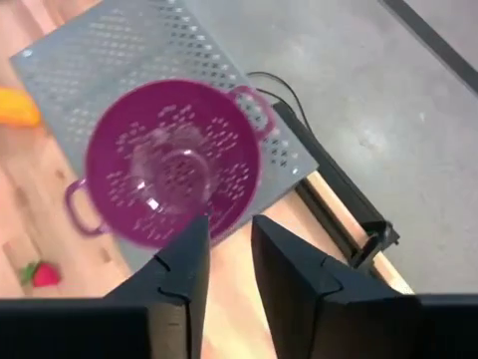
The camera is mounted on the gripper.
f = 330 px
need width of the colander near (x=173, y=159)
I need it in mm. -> roughly 150mm
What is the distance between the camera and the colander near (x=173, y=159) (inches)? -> roughly 12.7in
